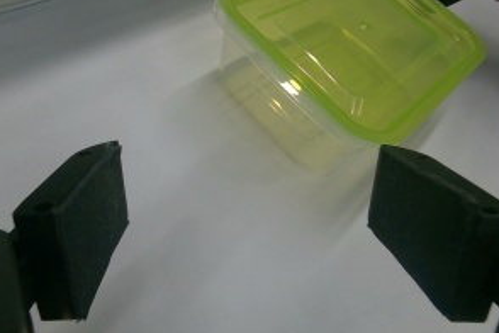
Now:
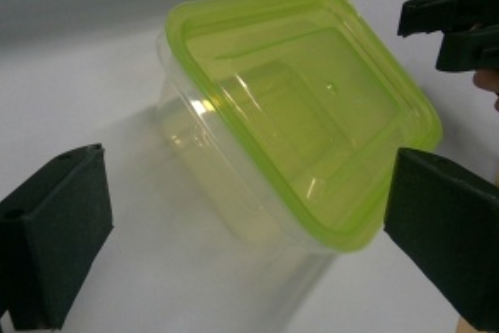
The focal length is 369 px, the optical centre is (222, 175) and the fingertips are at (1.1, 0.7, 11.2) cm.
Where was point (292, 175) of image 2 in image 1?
[342, 102]
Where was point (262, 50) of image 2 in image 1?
[302, 5]
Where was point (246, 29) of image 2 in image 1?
out of view
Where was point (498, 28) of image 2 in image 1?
out of view
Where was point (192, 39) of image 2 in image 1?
[243, 5]
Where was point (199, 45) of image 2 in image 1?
[249, 8]
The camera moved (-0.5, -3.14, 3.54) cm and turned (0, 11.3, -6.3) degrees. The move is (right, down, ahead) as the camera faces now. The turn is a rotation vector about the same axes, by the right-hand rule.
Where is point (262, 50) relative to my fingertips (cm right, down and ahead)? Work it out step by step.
In image 1: (302, 5)
Lens distortion: small
Without the rotation = (302, 5) rotated by (0, -11.3, 6.3) degrees = (246, 15)
Parallax in y = 15 - 50 = -35 px
Pixels from centre = 15 - 175 = -160 px
Depth = (focal length · move down - pixels from centre · move ahead) / parallax = (369 · (-3.14) - (-160) · 3.54) / (-35) = (-1158.66 - (-566.4)) / (-35) = -592.26 / (-35) = 16.9 cm
Right of the camera = (x - centre x) · depth / focal length = (262 - 222) · 16.9 / 369 = 1.8 cm
Down from the camera = (y - centre y) · depth / focal length = (50 - 175) · 16.9 / 369 = -5.7 cm
From the fingertips = (right, down, depth) - fingertips = (1.8, -5.7, 16.9) - (1.1, 0.7, 11.2) = (0.7, -6.4, 5.7) cm
Between the fingers? no
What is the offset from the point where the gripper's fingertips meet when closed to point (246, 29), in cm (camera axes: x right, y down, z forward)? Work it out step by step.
In image 1: out of view, so can't triangulate
Estimated depth ≈ 16.6 cm
Right of the camera = (x - centre x) · depth / focal length = (246 - 222) · 16.6 / 369 = 1.1 cm
Down from the camera = (y - centre y) · depth / focal length = (29 - 175) · 16.6 / 369 = -6.6 cm
From the fingertips = (right, down, depth) - fingertips = (1.1, -6.6, 16.6) - (1.1, 0.7, 11.2) = (0.0, -7.3, 5.4) cm
Between the fingers? no
